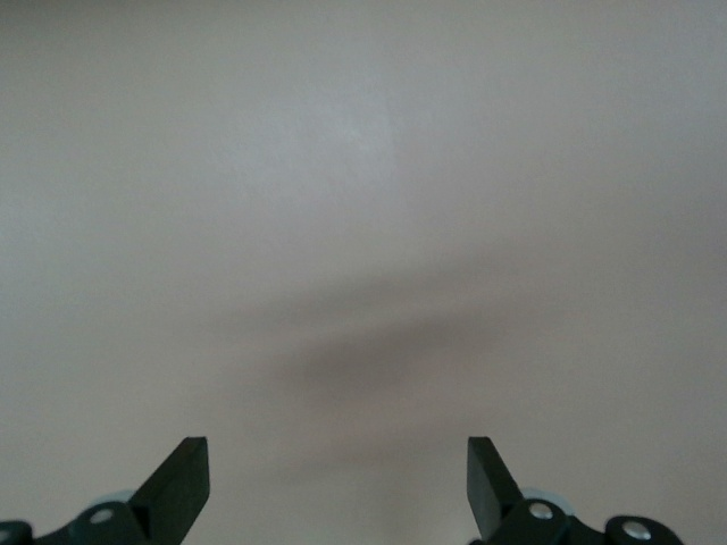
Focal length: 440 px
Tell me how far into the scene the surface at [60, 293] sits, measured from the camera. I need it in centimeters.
That's 53.6cm.
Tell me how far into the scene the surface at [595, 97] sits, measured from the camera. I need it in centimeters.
50.9cm from the camera.
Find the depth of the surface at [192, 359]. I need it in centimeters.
I'd estimate 55.5cm.
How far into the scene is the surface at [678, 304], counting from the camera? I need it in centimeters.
Roughly 55.7cm.
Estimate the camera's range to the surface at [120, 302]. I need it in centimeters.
54.0cm or so.
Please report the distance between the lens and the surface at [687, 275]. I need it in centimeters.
It's about 55.1cm away.
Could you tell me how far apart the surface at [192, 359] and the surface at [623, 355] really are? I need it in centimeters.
Just about 55.3cm.
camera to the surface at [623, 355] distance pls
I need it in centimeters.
The surface at [623, 355] sits about 56.7cm away.
